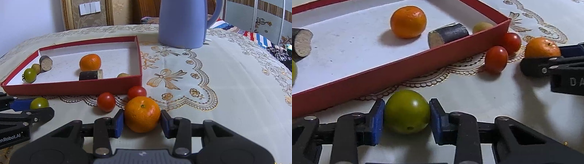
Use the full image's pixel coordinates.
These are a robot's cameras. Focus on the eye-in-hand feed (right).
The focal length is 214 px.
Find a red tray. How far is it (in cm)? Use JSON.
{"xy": [351, 88], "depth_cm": 17.2}
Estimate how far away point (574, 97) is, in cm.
16.7
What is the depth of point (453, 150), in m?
0.143
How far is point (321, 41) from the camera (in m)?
0.271
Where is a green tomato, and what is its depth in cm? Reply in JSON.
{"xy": [406, 112], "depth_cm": 13.7}
